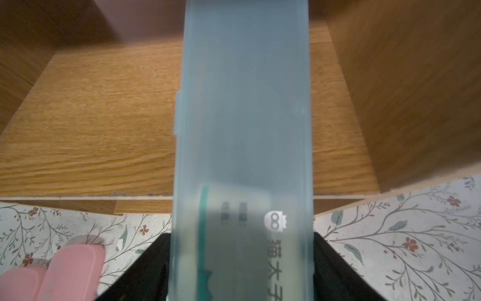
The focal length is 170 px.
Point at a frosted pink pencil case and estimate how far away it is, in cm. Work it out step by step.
Position in the image: (72, 276)
Opposite edges: (46, 272), (101, 272)
Size in pixels = 101 - 46 = 55 px
Physical size ≈ 7.9 cm
Distance from the camera = focal length * physical size / size in pixels = 170 * 7.9 / 55 = 24.4 cm
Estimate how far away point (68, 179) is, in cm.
12.7
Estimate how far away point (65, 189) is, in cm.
12.4
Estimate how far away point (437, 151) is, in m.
0.067
